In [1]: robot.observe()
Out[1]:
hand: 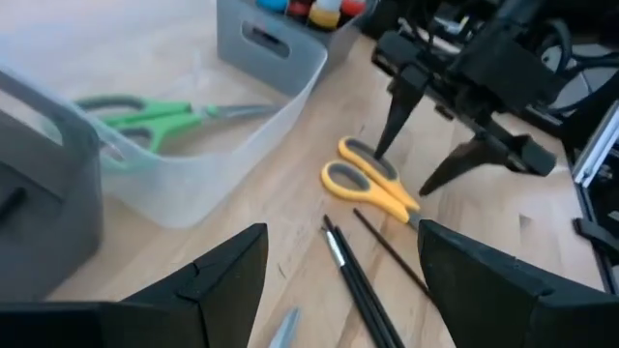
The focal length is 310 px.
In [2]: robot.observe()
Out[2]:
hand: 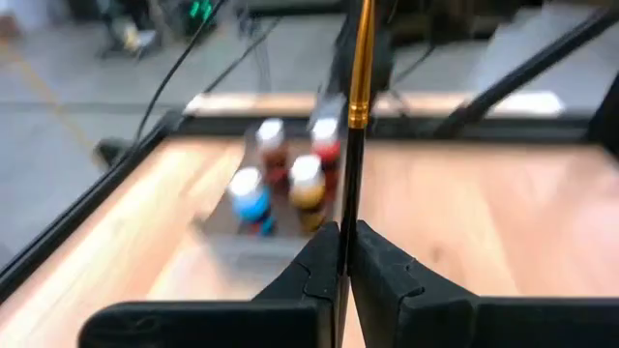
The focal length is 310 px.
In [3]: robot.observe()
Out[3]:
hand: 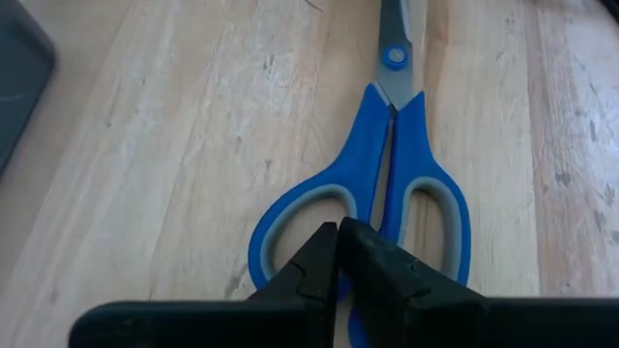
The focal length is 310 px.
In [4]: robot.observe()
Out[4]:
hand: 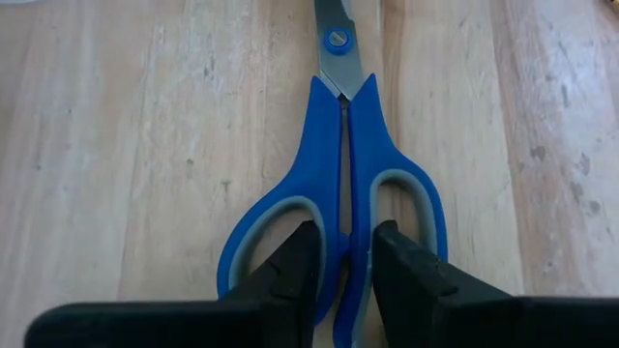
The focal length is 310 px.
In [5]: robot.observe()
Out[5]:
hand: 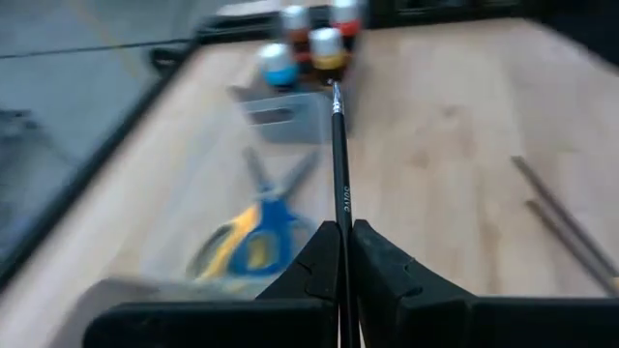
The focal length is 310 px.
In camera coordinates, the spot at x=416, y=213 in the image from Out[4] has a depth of 8.9cm.
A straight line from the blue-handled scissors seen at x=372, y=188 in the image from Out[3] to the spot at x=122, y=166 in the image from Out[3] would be 10.1cm long.
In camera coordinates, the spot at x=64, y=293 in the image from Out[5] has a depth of 33.7cm.
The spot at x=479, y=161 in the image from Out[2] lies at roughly 45.7cm from the camera.
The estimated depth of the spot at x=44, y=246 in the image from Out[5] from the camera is 38.7cm.
